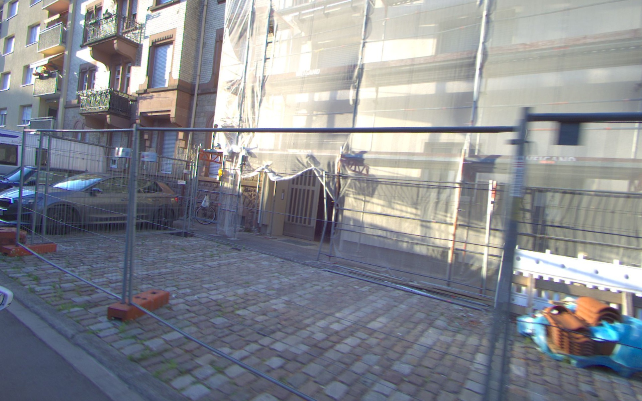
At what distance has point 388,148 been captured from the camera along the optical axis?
28.5ft

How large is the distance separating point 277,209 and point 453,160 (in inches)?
250

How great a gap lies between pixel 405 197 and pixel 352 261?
2287 mm

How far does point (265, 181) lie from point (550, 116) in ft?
31.6

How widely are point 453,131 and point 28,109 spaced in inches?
1227

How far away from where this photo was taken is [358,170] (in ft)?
29.9

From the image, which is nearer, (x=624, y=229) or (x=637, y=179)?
(x=637, y=179)

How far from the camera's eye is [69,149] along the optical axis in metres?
12.1

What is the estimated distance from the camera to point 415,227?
8222 mm

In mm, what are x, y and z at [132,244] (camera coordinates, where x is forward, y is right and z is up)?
(7192, -4137, -732)

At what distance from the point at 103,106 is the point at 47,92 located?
871 cm

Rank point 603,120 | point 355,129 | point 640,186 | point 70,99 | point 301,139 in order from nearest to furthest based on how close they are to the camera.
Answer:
point 603,120, point 355,129, point 640,186, point 301,139, point 70,99

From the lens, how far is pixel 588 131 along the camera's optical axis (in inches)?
55.6

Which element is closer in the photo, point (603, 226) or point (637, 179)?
point (637, 179)

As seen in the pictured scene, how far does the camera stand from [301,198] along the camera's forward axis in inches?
433

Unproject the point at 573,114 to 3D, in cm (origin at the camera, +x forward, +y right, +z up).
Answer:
(142, 108, 40)

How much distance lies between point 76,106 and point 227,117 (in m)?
15.0

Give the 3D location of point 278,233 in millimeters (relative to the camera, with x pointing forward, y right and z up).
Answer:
(11179, -1485, -777)

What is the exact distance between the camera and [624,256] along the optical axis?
236 inches

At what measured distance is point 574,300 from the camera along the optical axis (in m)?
4.25

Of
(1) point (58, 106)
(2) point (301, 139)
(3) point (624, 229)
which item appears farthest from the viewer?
(1) point (58, 106)

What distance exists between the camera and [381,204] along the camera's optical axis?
343 inches

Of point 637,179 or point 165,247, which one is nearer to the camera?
point 637,179
